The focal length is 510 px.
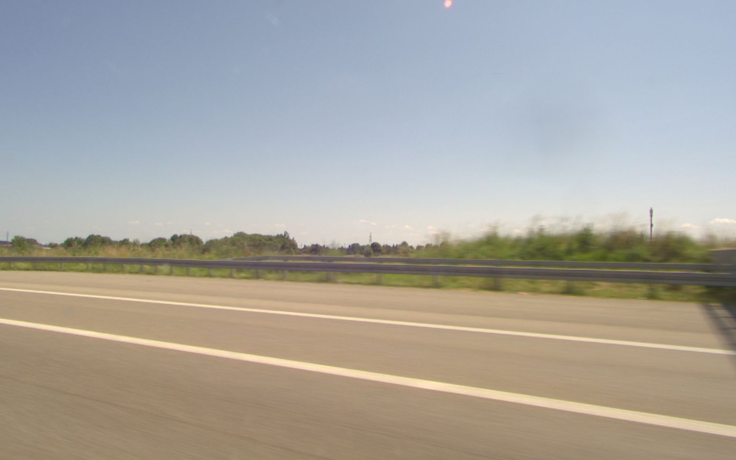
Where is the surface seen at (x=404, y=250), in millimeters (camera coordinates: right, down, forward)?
(1537, 862, 22378)

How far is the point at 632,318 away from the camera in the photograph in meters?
10.6

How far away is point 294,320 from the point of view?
32.0ft

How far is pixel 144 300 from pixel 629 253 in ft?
48.3

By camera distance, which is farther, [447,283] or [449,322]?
[447,283]

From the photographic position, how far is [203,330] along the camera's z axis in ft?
27.8

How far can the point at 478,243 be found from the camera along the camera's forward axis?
19845 millimetres

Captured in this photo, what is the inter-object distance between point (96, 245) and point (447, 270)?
28.0 metres

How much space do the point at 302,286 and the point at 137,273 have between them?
9.84m

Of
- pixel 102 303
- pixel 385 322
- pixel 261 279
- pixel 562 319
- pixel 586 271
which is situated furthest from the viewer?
pixel 261 279

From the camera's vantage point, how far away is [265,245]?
2682 cm

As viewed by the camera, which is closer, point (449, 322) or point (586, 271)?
point (449, 322)

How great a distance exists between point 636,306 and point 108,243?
2676 cm

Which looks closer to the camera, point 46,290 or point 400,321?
point 400,321

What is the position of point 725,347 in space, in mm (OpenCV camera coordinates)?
(5135, 1629, 7896)

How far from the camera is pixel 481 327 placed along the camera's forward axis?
914cm

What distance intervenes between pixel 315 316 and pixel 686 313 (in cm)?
781

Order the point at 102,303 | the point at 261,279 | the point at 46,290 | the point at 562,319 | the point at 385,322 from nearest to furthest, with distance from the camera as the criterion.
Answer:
1. the point at 385,322
2. the point at 562,319
3. the point at 102,303
4. the point at 46,290
5. the point at 261,279

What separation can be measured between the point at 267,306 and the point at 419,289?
602 cm

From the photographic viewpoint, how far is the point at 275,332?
336 inches

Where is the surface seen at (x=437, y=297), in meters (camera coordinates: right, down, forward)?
(1.84, 1.74, 14.01)

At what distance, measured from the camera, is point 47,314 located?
10.1m

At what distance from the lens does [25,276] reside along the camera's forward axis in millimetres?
20970
